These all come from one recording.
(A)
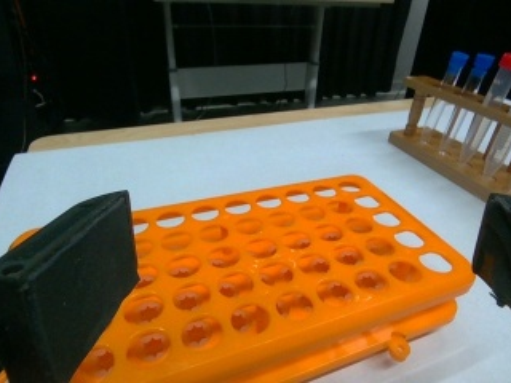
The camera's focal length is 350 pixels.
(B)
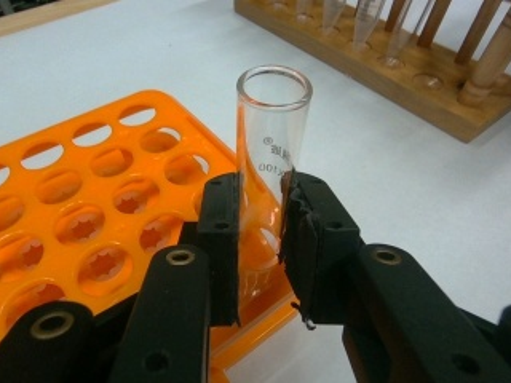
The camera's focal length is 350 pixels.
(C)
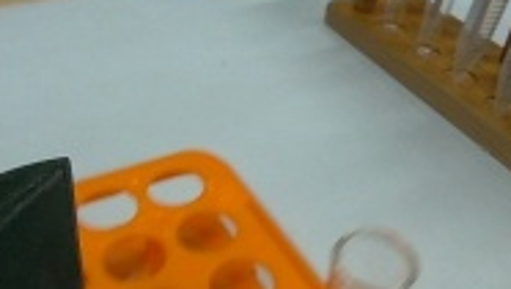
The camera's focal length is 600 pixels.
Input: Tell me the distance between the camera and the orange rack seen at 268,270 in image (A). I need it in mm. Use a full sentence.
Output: Along the camera's viewing axis, the orange rack seen at 268,270 in image (A) is 189 millimeters out.
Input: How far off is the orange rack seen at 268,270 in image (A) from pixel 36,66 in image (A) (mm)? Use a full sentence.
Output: The orange rack seen at 268,270 in image (A) lies at a distance from pixel 36,66 in image (A) of about 1962 millimeters.
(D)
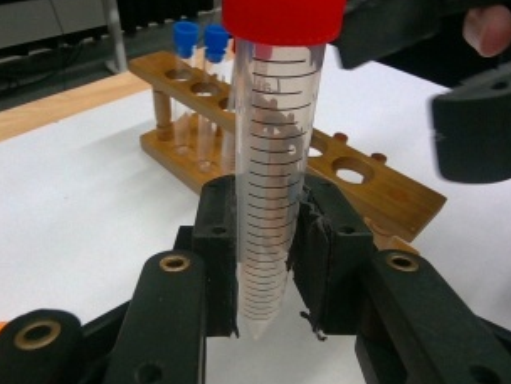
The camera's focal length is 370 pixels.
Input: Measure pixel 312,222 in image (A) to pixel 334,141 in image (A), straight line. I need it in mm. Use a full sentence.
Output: Pixel 312,222 in image (A) and pixel 334,141 in image (A) sit about 256 millimeters from each other.
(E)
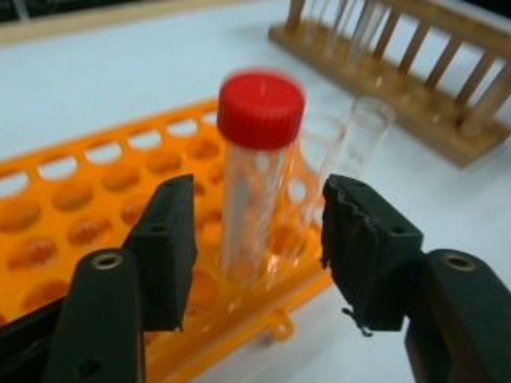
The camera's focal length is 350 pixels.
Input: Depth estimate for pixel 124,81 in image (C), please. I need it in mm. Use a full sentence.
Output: Relative to the camera, pixel 124,81 in image (C) sits at a depth of 326 millimeters.
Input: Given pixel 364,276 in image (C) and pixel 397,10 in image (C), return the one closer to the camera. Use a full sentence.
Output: Of pixel 364,276 in image (C) and pixel 397,10 in image (C), the lower depth value goes to pixel 364,276 in image (C).
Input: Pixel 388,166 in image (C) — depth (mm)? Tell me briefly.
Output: Pixel 388,166 in image (C) sits 283 millimeters from the camera.
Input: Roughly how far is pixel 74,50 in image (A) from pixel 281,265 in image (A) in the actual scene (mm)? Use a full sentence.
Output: The estimated distance from pixel 281,265 in image (A) to pixel 74,50 in image (A) is 1821 millimeters.
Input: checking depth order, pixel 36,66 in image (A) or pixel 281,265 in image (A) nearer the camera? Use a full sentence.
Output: Of pixel 36,66 in image (A) and pixel 281,265 in image (A), the shallower in depth is pixel 281,265 in image (A).
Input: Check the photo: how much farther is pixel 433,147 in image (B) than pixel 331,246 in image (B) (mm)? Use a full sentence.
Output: Along the optical axis, pixel 433,147 in image (B) is offset behind pixel 331,246 in image (B) by 146 millimeters.
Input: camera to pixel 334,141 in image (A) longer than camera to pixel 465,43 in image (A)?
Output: No.
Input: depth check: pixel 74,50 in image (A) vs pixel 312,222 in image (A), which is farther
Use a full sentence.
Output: Ranking pixel 74,50 in image (A) and pixel 312,222 in image (A) by depth, the farther comes out as pixel 74,50 in image (A).
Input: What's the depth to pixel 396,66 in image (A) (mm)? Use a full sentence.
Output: Pixel 396,66 in image (A) has a depth from the camera of 2661 millimeters.
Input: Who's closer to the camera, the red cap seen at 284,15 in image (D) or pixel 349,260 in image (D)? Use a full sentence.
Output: Of the two, the red cap seen at 284,15 in image (D) and pixel 349,260 in image (D), the one nearest the camera is the red cap seen at 284,15 in image (D).
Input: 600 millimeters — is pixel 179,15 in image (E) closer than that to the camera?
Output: Yes.
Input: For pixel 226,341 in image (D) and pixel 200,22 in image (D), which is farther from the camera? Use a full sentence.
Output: Checking pixel 226,341 in image (D) against pixel 200,22 in image (D), the farther from the camera turns out to be pixel 200,22 in image (D).
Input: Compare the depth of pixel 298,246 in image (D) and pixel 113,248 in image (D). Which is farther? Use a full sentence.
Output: Of pixel 298,246 in image (D) and pixel 113,248 in image (D), the more distant from the viewpoint is pixel 113,248 in image (D).
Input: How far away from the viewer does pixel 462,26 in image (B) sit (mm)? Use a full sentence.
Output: Looking through the camera, pixel 462,26 in image (B) is about 322 millimeters away.
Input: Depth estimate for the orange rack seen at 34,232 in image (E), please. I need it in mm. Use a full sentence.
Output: The orange rack seen at 34,232 in image (E) sits 133 millimeters from the camera.
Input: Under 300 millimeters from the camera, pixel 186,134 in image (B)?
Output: Yes.
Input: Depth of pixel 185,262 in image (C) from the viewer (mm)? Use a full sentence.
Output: From where the picture was taken, pixel 185,262 in image (C) is about 170 millimeters away.
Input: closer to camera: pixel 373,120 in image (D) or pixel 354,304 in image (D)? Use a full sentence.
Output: Of pixel 354,304 in image (D) and pixel 373,120 in image (D), the one nearer the lens is pixel 354,304 in image (D).
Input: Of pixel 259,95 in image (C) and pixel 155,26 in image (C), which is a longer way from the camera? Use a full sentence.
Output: For pixel 259,95 in image (C) versus pixel 155,26 in image (C), the deeper object is pixel 155,26 in image (C).
